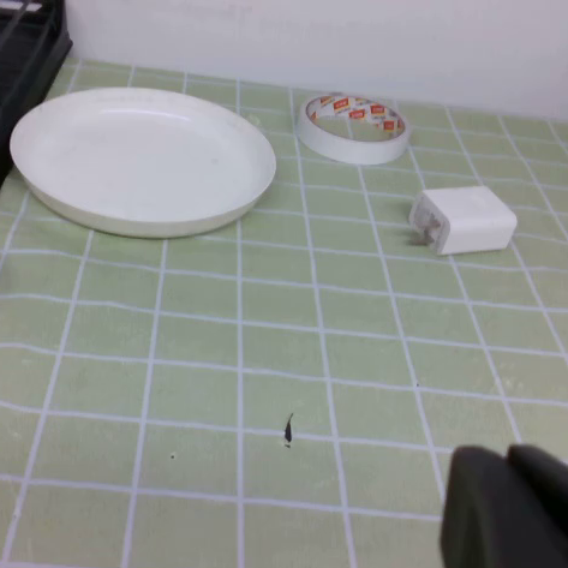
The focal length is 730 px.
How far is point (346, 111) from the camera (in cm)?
63.8
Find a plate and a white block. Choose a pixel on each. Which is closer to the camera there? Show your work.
Plate: at (145, 162), depth ≈ 54.1 cm
White block: at (458, 221), depth ≈ 47.9 cm
Depths: 47.9 < 54.1
Answer: white block
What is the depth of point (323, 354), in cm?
40.8
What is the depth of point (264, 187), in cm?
51.3
